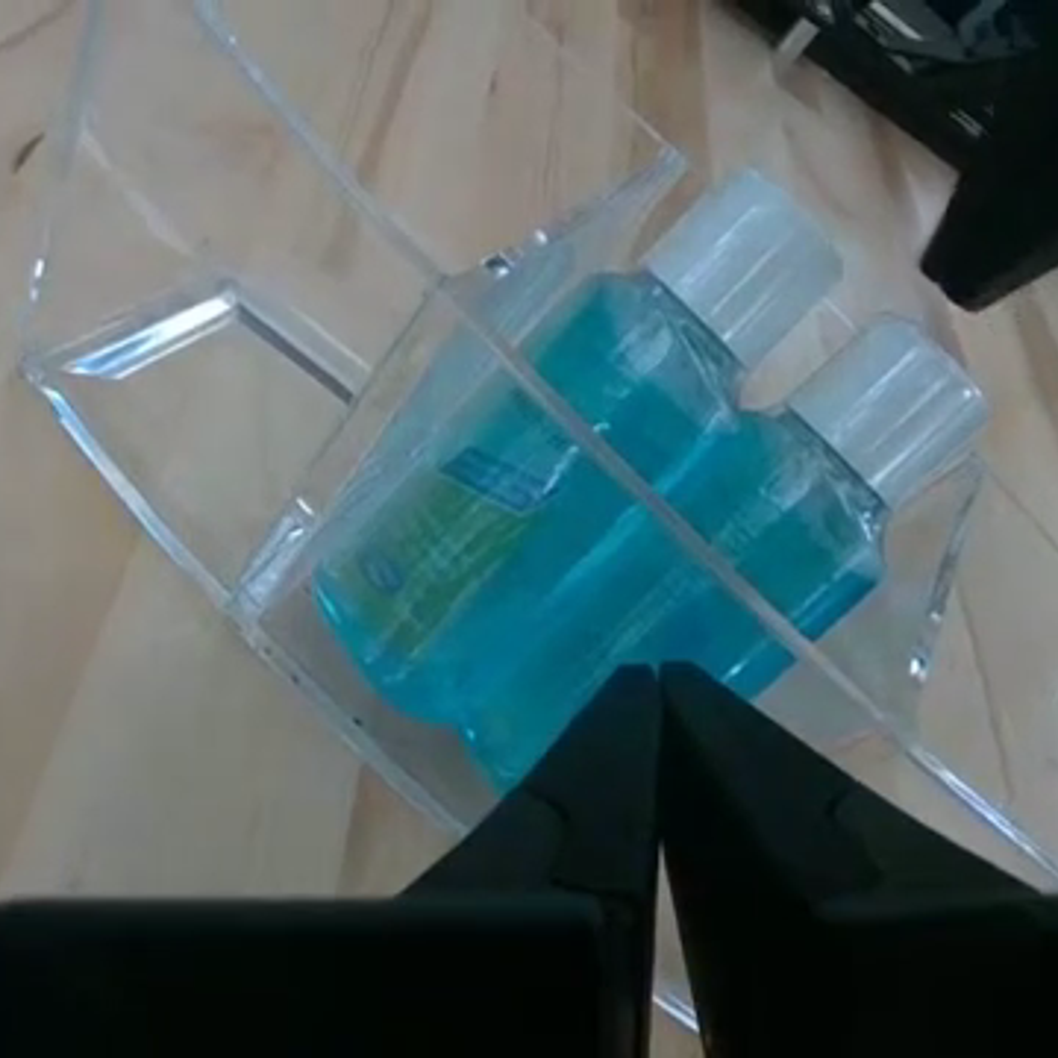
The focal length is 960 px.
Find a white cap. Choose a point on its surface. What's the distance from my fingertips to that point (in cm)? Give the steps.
Where the fingertips would meet: pixel (664, 704), depth ≈ 11.0 cm
White cap: pixel (742, 260), depth ≈ 12.9 cm
Ahead = object depth − fingertip depth = 12.9 − 11.0 = 1.9 cm
Right of the fingertips ≈ 1.2 cm
Down from the fingertips ≈ -5.7 cm
Total distance = √(ahead² + right² + down²) = √(1.9² + 1.2² + (-5.7)²) = 6.1 cm
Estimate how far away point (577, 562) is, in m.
0.129
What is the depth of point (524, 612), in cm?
13.3
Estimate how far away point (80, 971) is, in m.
0.034
